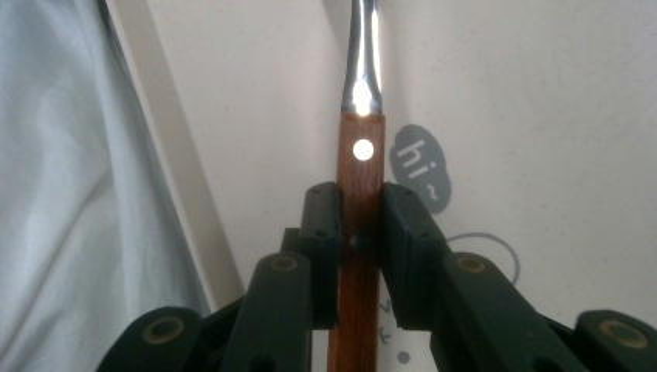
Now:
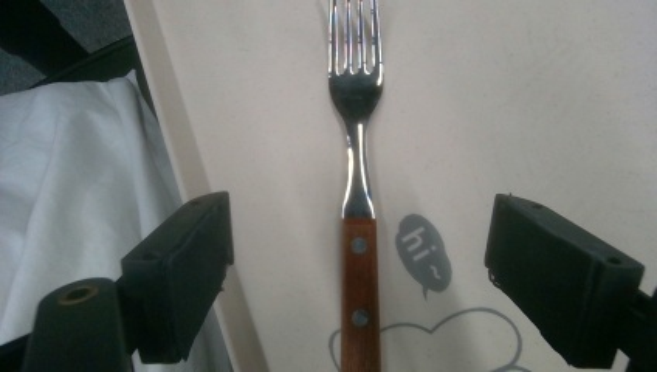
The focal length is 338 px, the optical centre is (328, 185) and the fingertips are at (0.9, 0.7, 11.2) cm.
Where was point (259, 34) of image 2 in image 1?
out of view
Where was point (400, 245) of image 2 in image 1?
[394, 160]
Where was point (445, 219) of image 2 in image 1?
[449, 133]
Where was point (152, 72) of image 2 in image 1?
out of view
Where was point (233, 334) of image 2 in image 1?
[196, 233]
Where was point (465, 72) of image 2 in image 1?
out of view
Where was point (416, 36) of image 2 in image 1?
out of view
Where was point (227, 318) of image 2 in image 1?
[189, 216]
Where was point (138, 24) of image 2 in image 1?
out of view
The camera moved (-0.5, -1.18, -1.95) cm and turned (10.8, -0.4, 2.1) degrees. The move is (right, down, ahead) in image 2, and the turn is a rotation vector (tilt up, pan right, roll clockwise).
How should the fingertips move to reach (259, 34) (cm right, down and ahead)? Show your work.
In image 1: out of view, so can't triangulate
Estimated depth: about 15.9 cm
Right of the camera = (x - centre x) * depth / focal length = (259 - 328) * 15.9 / 338 = -3.2 cm
Down from the camera = (y - centre y) * depth / focal length = (34 - 185) * 15.9 / 338 = -7.1 cm
Offset = (right, down, depth) - fingertips = (-3.2, -7.1, 15.9) - (0.9, 0.7, 11.2) = (-4.1, -7.8, 4.7) cm
Is that point where the fingertips would close? no
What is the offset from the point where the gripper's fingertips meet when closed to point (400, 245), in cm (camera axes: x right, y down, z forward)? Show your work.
In image 1: (394, 160)
Lens distortion: small
With the camera's turn undone = (394, 160) rotated by (-10.8, 0.4, -2.1) degrees = (397, 221)
Disparity in y = 221 - 245 = -24 px
Pixels from centre = 221 - 185 = 36 px
Depth = (focal length * move down - pixels from centre * move ahead) / disparity = (338 * (-1.18) - 36 * (-1.95)) / (-24) = (-398.84 - (-70.2)) / (-24) = -328.64 / (-24) = 13.7 cm
Right of the camera = (x - centre x) * depth / focal length = (400 - 328) * 13.7 / 338 = 2.9 cm
Down from the camera = (y - centre y) * depth / focal length = (245 - 185) * 13.7 / 338 = 2.4 cm
Offset = (right, down, depth) - fingertips = (2.9, 2.4, 13.7) - (0.9, 0.7, 11.2) = (2.0, 1.7, 2.5) cm
Is that point where the fingertips would close? no
